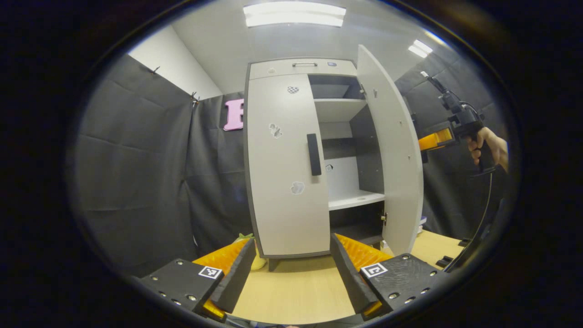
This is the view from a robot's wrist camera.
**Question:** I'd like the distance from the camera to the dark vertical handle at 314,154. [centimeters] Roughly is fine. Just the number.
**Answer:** 46

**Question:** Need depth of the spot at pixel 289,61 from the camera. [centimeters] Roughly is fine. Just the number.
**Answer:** 50

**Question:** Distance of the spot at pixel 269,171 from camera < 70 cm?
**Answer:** yes

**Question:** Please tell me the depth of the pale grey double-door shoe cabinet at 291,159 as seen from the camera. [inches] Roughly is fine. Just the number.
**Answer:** 19

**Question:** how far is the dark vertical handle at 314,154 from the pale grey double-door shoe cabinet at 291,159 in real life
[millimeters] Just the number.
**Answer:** 76

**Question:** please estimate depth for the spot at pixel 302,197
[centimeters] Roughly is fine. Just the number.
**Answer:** 47

